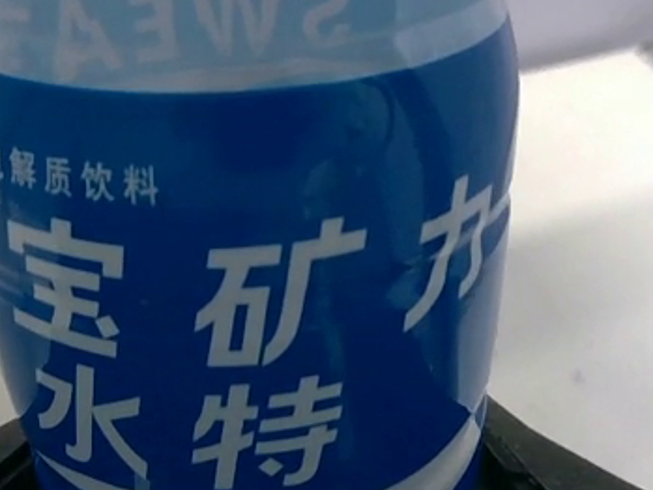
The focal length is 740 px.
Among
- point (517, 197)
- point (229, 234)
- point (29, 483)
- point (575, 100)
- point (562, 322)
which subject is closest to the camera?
point (229, 234)

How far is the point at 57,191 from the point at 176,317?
1.4 centimetres

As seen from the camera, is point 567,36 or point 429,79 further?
point 567,36

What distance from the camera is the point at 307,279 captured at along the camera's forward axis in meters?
0.063

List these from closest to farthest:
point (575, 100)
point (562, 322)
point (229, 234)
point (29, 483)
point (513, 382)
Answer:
1. point (229, 234)
2. point (29, 483)
3. point (513, 382)
4. point (562, 322)
5. point (575, 100)

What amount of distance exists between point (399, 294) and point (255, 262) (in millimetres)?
15

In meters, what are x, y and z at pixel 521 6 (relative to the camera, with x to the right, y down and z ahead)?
(0.118, -0.144, 0.459)

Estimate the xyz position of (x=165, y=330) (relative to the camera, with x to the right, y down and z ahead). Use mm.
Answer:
(-14, 7, 62)

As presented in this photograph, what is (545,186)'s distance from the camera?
16.69 inches

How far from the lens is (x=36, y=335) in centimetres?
6.7

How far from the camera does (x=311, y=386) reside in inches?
2.61

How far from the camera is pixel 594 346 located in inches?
13.92

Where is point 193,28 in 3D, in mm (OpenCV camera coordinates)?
(-10, -17, 58)

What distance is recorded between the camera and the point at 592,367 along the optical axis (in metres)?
0.345

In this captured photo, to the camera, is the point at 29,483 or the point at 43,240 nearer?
the point at 43,240

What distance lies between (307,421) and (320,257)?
0.053ft

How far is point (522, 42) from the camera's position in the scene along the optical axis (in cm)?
48.4

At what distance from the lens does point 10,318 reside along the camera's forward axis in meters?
0.068

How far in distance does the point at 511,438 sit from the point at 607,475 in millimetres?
14

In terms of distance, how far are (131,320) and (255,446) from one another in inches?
0.64

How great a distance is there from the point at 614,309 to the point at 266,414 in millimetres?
340

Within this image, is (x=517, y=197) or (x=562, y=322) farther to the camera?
(x=517, y=197)

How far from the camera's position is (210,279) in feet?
0.200
